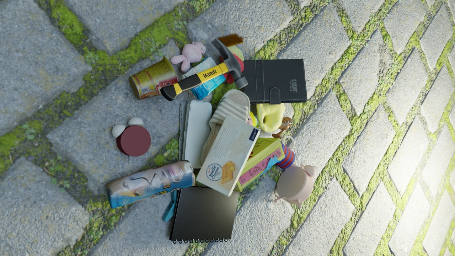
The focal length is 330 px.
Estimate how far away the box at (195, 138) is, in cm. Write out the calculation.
Edges: (200, 100), (193, 168)
Physical size ≈ 20.7 cm
Size in pixels = √((200 − 193)² + (168 − 100)²) = 68 px
Distance from the camera = focal length × physical size ÷ size in pixels = 330 × 20.7 ÷ 68 = 100.5 cm
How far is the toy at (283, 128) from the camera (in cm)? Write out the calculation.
Edges: (289, 117), (274, 137)
Physical size ≈ 9.2 cm
Size in pixels = √((289 − 274)² + (137 − 117)²) = 25 px
Distance from the camera = focal length × physical size ÷ size in pixels = 330 × 9.2 ÷ 25 = 121.4 cm
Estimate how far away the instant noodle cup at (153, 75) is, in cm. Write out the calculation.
Edges: (133, 92), (173, 69)
Physical size ≈ 12.7 cm
Size in pixels = √((173 − 133)² + (92 − 69)²) = 46 px
Distance from the camera = focal length × physical size ÷ size in pixels = 330 × 12.7 ÷ 46 = 91.1 cm
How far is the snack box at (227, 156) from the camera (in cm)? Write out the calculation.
Edges: (244, 122), (212, 188)
Physical size ≈ 21.1 cm
Size in pixels = √((244 − 212)² + (188 − 122)²) = 73 px
Distance from the camera = focal length × physical size ÷ size in pixels = 330 × 21.1 ÷ 73 = 95.4 cm
